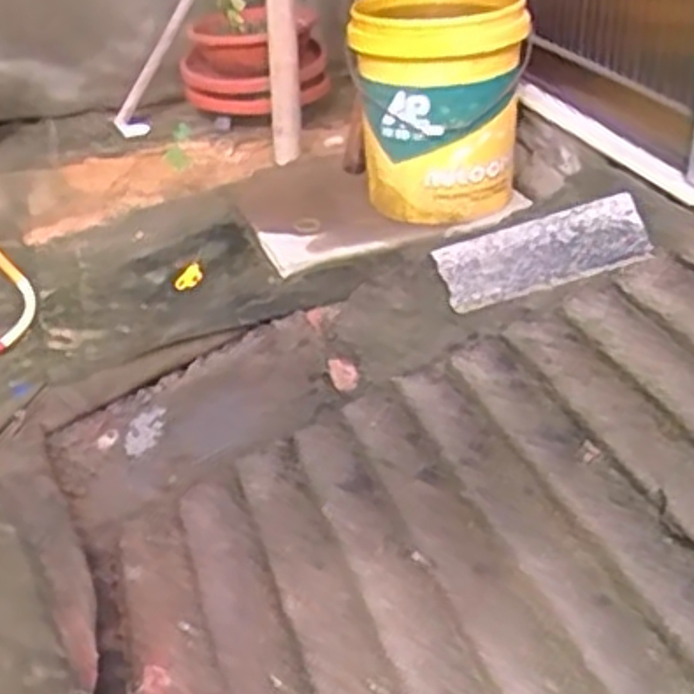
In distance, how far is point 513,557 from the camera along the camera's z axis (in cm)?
109.5

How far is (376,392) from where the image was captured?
1395mm

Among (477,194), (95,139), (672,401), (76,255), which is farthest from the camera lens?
(95,139)

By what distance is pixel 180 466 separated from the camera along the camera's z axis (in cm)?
145.1

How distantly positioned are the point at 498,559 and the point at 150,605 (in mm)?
439

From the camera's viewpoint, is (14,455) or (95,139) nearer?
(14,455)

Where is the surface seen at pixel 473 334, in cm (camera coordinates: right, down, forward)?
(16.6, -1.6, 141.4)

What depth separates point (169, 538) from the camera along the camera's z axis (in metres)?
1.345

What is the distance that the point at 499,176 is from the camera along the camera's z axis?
183.0 centimetres

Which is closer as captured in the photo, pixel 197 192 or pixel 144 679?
pixel 144 679

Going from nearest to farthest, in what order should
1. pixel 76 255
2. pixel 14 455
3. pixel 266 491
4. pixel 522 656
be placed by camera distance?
pixel 522 656 < pixel 266 491 < pixel 14 455 < pixel 76 255

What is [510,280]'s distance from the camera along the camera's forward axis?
1.448 metres

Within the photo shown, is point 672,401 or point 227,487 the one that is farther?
point 227,487

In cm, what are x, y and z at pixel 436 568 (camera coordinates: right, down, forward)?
(9.4, 23.4, 112.8)

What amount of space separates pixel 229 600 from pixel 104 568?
207 mm

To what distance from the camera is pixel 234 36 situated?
2494 millimetres

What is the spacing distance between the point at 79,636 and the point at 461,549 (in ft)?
1.473

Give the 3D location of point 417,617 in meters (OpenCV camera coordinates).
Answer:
(0.070, 0.275, 1.080)

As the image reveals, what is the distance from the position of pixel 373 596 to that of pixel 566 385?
34.2cm

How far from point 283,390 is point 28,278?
2.540ft

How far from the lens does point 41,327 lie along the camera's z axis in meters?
1.901

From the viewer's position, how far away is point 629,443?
1150 millimetres

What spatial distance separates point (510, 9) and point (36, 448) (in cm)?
102.8
